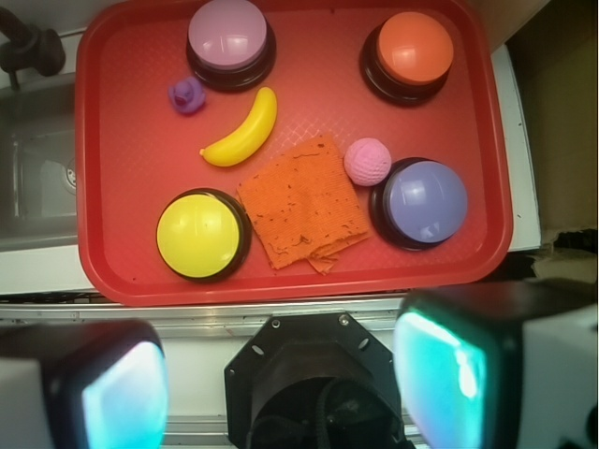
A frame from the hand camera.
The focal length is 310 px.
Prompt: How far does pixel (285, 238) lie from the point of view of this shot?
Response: About 292 millimetres.

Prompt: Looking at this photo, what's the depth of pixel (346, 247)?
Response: About 302 millimetres.

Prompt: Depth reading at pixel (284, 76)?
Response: About 314 millimetres.

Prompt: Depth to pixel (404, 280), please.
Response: About 296 millimetres.

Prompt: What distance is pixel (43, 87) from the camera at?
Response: About 317 millimetres.

